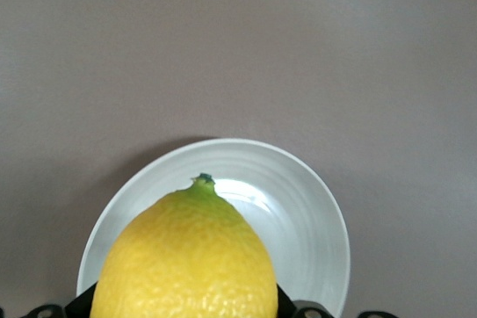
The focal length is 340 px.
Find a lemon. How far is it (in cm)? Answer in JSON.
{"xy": [186, 293], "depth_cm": 9.4}
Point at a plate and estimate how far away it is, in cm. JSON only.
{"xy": [285, 202], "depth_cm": 25.5}
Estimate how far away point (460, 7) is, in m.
0.315
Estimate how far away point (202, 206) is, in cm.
11.4
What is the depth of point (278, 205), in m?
0.255
